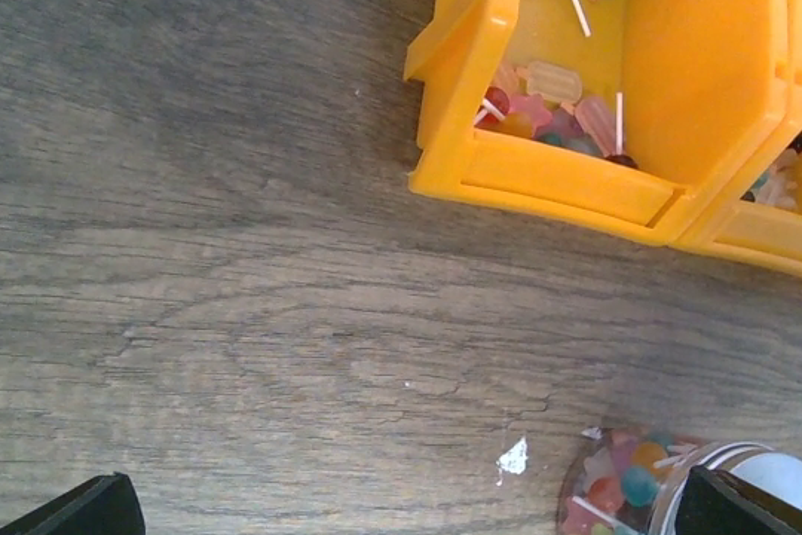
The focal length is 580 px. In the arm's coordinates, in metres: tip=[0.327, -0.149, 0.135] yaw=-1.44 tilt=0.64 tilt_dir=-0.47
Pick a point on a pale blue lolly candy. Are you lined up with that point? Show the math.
Pale blue lolly candy: pixel (640, 486)
Where the gripper would land, going straight down: (276, 417)
Gap right in the picture ≈ 0.136 m
Gap up in the picture ≈ -0.032 m
Picture right, in the arm's axes = (cos(yaw), sin(yaw)) = (cos(-1.44), sin(-1.44)) = (0.130, -0.991)
Picture up, in the arm's axes = (-sin(yaw), cos(yaw)) = (0.991, 0.130)
Move = gap right × picture right + gap up × picture up = 0.136 × (0.130, -0.991) + (-0.032) × (0.991, 0.130) = (-0.014, -0.139) m
Target = tip + move = (0.327, -0.149) + (-0.014, -0.139) = (0.313, -0.288) m
Length of the move = √((-0.014)² + (-0.139)²) = 0.140 m
Lined up (within 0.02 m)? 0.140 ≥ 0.02, so no
